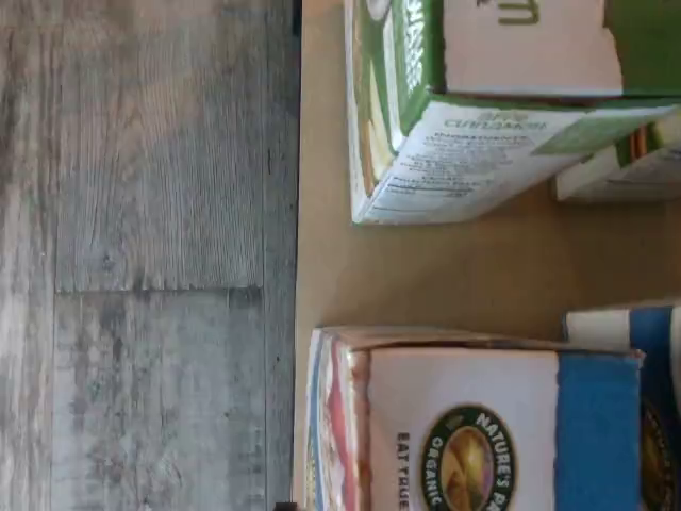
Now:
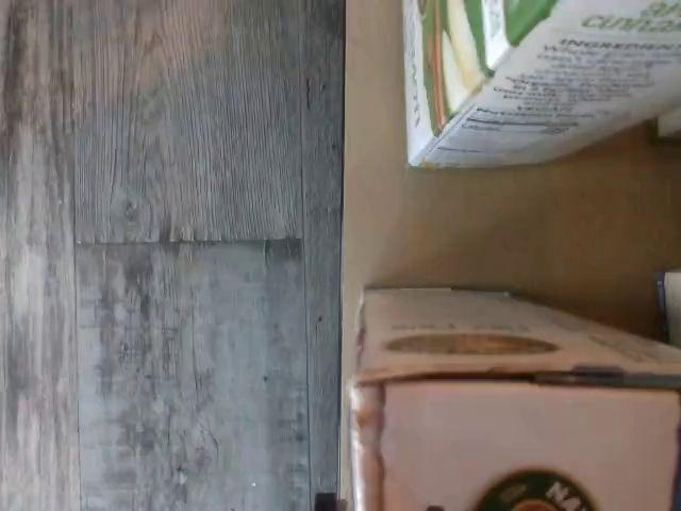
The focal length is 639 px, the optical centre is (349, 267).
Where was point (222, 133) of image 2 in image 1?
[193, 195]
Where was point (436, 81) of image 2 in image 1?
[367, 156]
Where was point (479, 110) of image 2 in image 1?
[395, 178]
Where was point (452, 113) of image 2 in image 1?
[377, 180]
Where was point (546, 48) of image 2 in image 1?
[427, 138]
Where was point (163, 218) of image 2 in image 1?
[137, 269]
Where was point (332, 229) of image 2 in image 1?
[289, 279]
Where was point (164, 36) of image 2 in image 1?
[143, 111]
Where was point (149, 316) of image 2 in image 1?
[120, 358]
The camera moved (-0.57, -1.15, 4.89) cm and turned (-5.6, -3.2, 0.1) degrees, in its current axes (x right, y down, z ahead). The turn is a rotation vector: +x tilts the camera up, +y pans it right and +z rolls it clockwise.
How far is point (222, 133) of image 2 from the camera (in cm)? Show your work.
Match in image 1: (193, 195)
Lens distortion: small
Corrected for the turn = (193, 195) rotated by (5.6, 3.2, -0.1) degrees = (228, 132)
Disparity in x = 228 - 222 = 6 px, too small to triangulate
Depth by eye ≈ 37.4 cm
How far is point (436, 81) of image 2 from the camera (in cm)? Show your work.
Match in image 1: (367, 156)
Lens distortion: small
Corrected for the turn = (367, 156) rotated by (5.6, 3.2, -0.1) degrees = (403, 90)
Disparity in x = 403 - 436 = -33 px
Pixels from centre = 403 - 349 = 54 px
Depth = (focal length × move right - pixels from centre × move ahead) / disparity = (639 × (-0.57) - 54 × 4.89) / (-33) = (-364.23 - 264.06) / (-33) = -628.29 / (-33) = 19.0 cm
